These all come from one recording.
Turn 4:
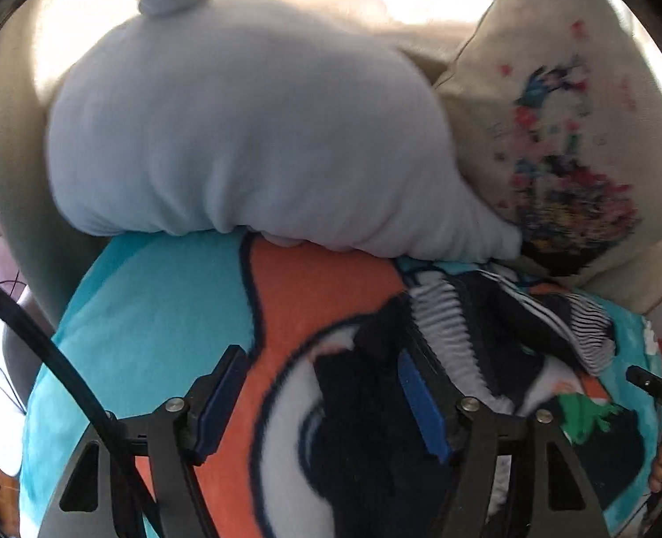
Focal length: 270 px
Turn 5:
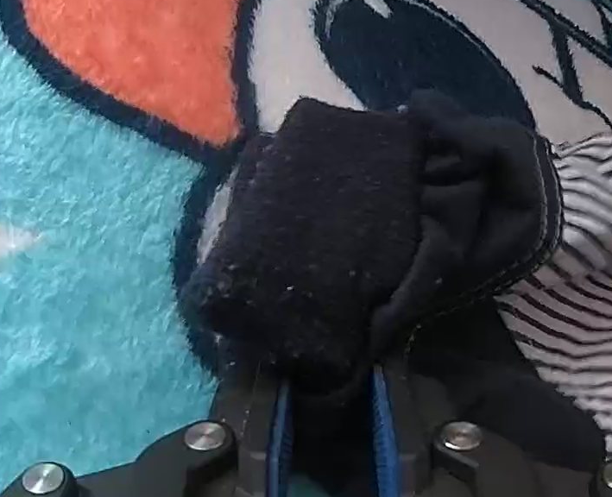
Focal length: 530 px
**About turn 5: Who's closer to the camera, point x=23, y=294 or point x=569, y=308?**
Point x=23, y=294

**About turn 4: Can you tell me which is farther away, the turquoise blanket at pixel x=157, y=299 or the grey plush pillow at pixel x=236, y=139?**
The turquoise blanket

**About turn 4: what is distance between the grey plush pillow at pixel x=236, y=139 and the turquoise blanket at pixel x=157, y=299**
Around 5.1 in

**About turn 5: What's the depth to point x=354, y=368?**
Around 4.1 in

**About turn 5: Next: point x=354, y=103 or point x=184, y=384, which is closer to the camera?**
Point x=184, y=384

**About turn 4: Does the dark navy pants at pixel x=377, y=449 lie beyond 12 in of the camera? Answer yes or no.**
No

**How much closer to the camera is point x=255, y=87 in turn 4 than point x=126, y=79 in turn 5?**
1.4 in

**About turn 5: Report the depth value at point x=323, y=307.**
Around 4.1 in

